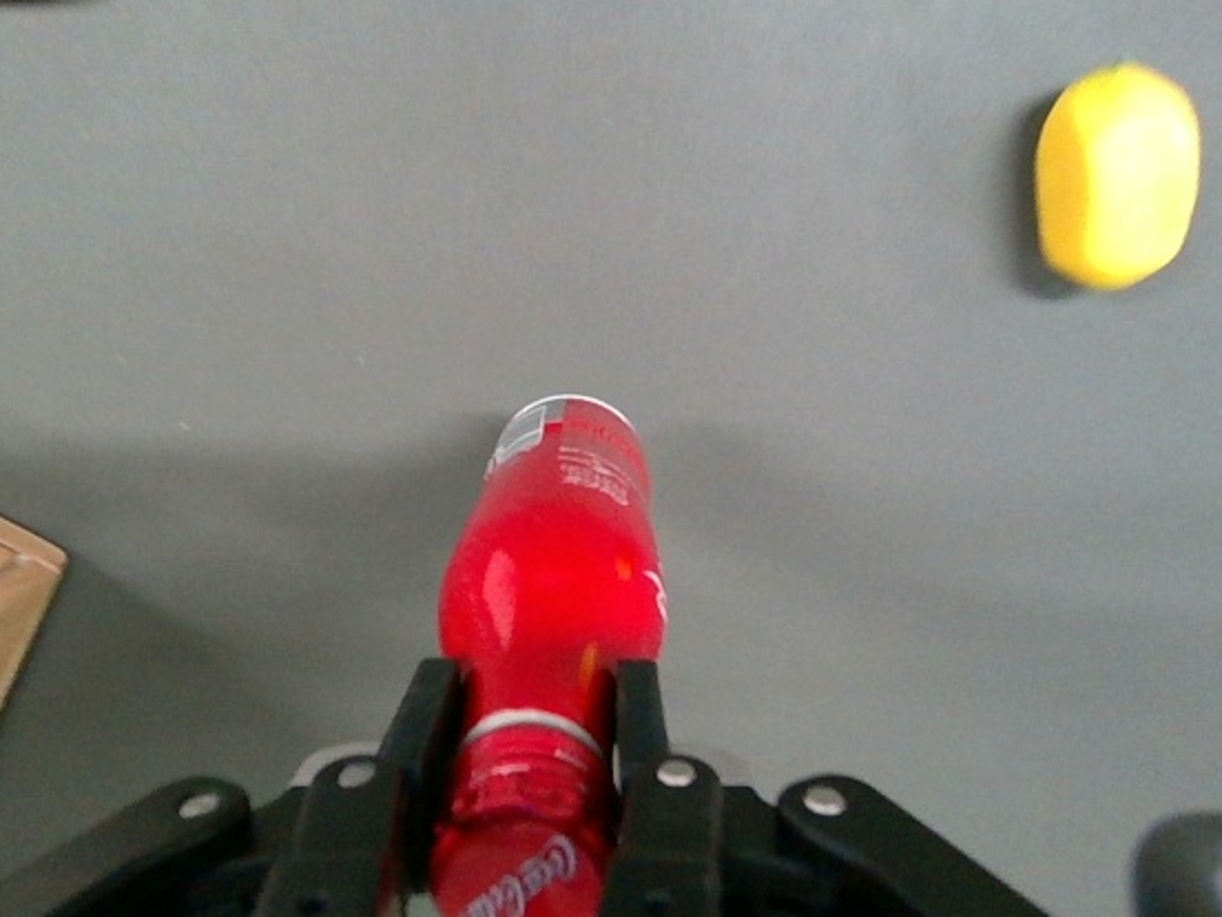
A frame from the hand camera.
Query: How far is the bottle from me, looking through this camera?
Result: About 17 cm.
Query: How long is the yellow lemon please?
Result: I'd guess 8 cm.
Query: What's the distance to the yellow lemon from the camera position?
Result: 31 cm, roughly.
